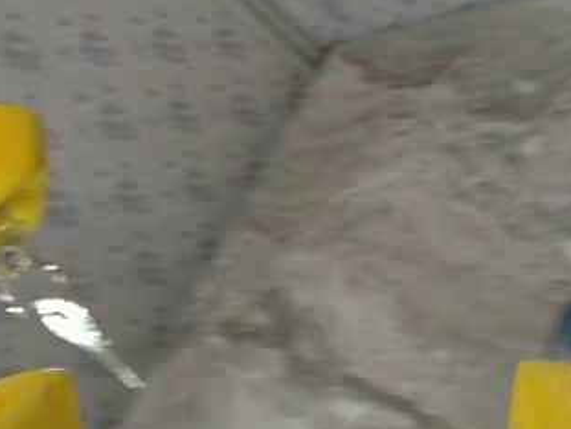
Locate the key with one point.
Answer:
(65, 321)

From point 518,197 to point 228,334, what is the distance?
0.317 metres

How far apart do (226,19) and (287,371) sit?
47.9 cm

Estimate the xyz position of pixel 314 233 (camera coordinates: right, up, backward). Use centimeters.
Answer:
(2.8, -1.7, -69.1)

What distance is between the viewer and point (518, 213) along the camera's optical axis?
51.4 cm

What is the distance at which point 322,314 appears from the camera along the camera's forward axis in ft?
2.024

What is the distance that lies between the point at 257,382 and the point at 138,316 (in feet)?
0.850

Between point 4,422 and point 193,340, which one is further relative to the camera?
point 193,340

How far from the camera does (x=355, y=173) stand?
0.701 metres

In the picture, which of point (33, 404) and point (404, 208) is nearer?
point (33, 404)

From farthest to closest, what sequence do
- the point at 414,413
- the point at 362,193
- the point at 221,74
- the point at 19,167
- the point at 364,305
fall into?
the point at 221,74
the point at 362,193
the point at 364,305
the point at 414,413
the point at 19,167

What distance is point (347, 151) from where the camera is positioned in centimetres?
73.2

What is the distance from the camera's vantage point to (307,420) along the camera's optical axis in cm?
56.1

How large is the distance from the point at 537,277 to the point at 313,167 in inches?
13.09

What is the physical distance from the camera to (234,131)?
90.7cm

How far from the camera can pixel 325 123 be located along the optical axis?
79.8cm

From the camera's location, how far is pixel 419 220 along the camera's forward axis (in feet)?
1.933

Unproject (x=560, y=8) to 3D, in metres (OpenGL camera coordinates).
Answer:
(0.239, 0.179, -0.604)
